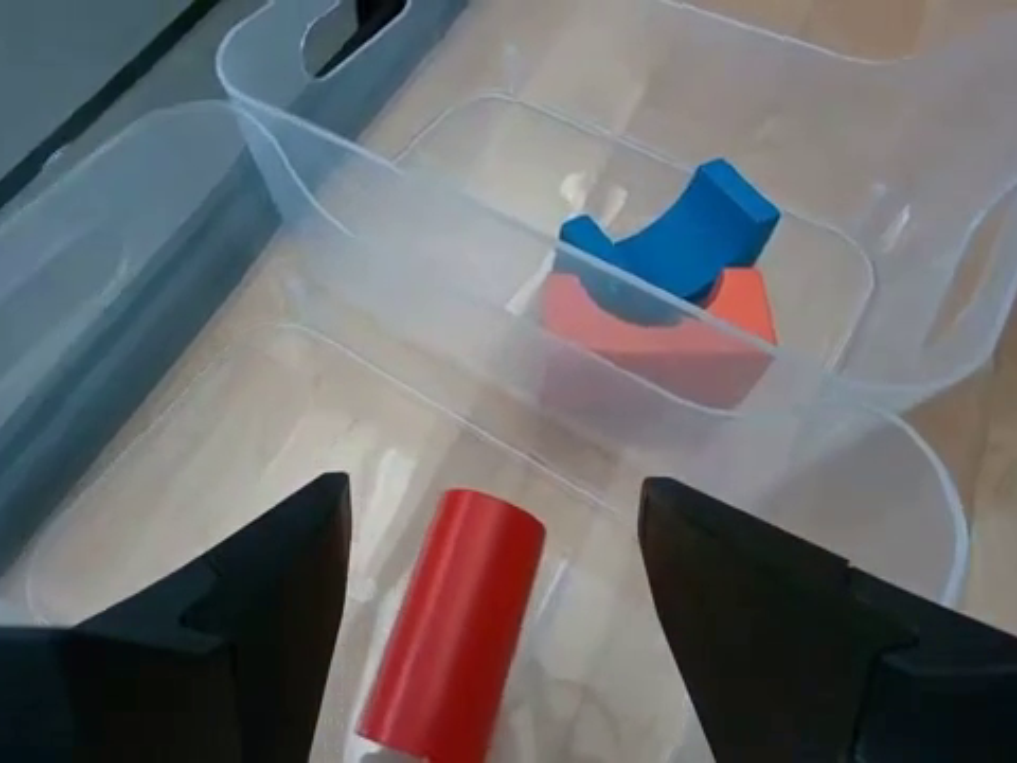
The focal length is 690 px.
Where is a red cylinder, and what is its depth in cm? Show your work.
Location: (454, 605)
Endpoints: (395, 620), (511, 659)
Apparent span = √((511 − 395)² + (659 − 620)²) = 122 px
True span ≈ 2.8 cm
Depth = focal length × true span ÷ apparent span = 690 × 2.8 ÷ 122 = 15.8 cm
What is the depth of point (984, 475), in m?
0.198
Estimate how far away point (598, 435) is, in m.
0.208
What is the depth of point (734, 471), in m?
0.191
